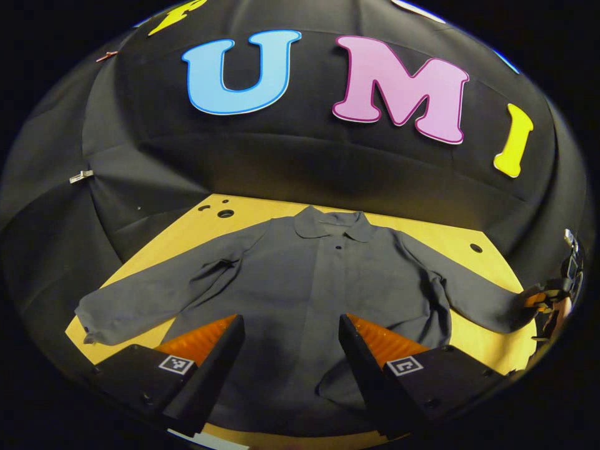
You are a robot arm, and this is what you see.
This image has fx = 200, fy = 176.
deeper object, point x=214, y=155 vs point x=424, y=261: point x=214, y=155
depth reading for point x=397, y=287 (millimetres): 357
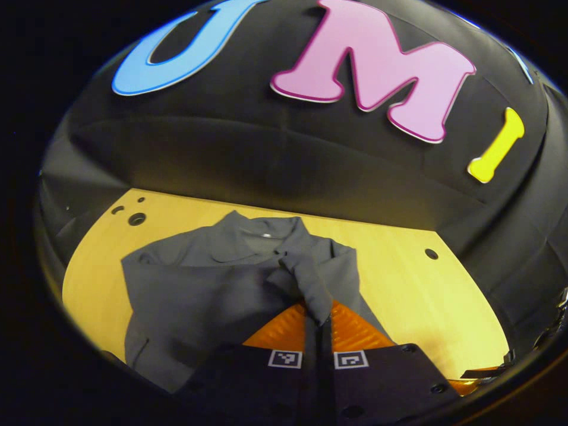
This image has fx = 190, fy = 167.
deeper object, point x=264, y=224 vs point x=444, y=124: point x=264, y=224
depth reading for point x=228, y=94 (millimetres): 256
